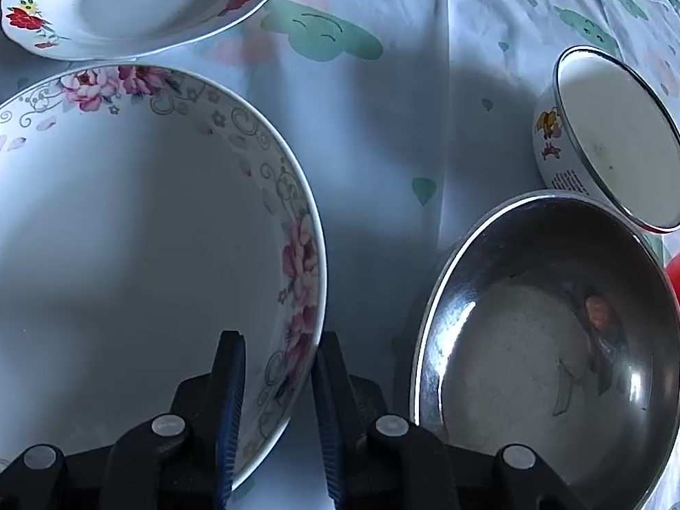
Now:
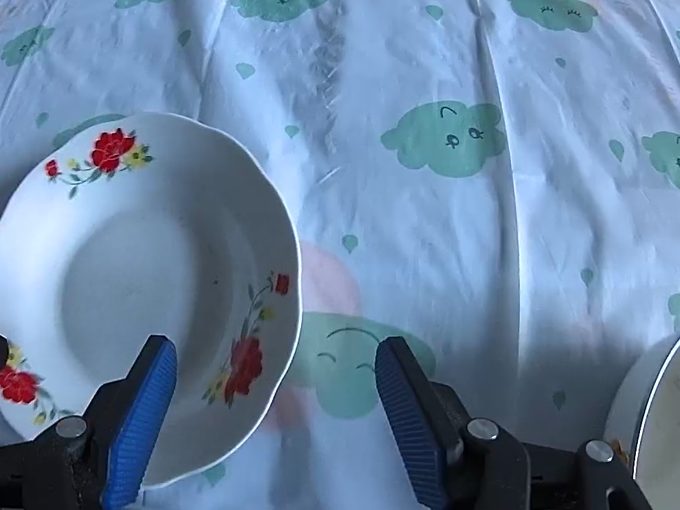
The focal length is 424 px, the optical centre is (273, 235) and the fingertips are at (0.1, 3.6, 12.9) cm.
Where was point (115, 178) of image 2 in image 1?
out of view
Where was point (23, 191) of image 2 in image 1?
out of view
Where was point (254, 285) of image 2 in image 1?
out of view
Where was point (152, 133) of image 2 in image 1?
out of view
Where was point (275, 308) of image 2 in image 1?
out of view
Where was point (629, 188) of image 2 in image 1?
[539, 19]
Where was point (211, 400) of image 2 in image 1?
[205, 22]
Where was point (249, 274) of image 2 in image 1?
out of view
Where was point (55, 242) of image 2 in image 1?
out of view
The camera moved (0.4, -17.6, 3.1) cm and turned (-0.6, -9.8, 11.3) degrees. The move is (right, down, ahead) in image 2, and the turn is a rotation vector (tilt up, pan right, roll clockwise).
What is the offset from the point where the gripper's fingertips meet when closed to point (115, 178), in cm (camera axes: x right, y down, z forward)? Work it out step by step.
Same point in image 1: out of view, so can't triangulate
Depth ≈ 21.5 cm
Right of the camera ≈ -8.5 cm
Down from the camera ≈ -3.1 cm
Offset = (right, down, depth) - fingertips = (-8.5, -3.1, 21.5) - (0.1, 3.6, 12.9) = (-8.6, -6.7, 8.6) cm
Between the fingers? no
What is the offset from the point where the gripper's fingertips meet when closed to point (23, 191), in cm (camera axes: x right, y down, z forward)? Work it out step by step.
Same point in image 1: out of view, so can't triangulate
Depth ≈ 20.9 cm
Right of the camera ≈ -14.2 cm
Down from the camera ≈ -2.4 cm
Offset = (right, down, depth) - fingertips = (-14.2, -2.4, 20.9) - (0.1, 3.6, 12.9) = (-14.3, -6.0, 8.0) cm
Between the fingers? no
